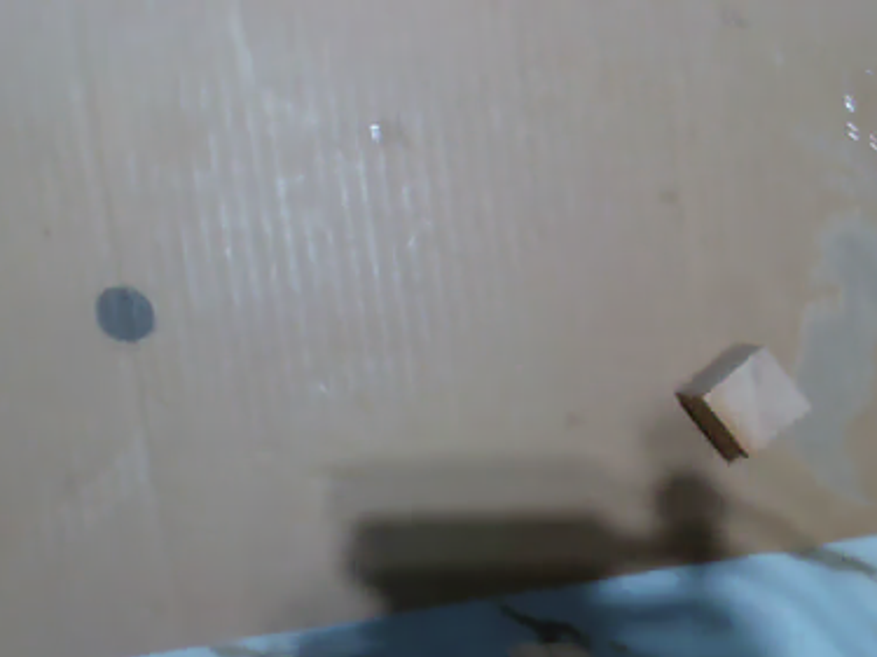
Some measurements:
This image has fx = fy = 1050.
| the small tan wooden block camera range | 15 inches |
